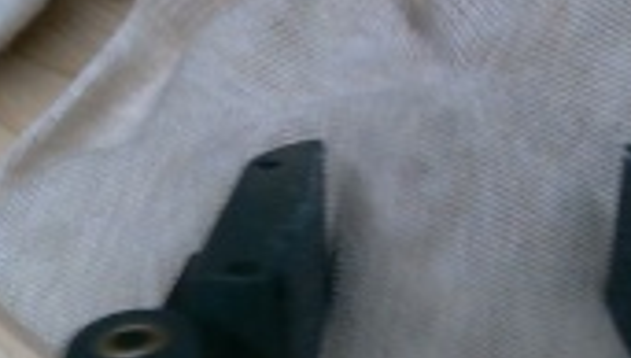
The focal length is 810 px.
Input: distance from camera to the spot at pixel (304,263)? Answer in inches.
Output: 3.2 in
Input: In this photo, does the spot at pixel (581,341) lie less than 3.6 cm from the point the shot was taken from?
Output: no
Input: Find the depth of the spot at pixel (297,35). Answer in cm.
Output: 11.4 cm
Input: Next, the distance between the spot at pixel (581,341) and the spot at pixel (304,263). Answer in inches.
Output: 1.2 in
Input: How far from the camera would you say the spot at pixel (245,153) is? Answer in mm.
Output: 104 mm
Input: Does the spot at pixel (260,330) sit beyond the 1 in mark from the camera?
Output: yes
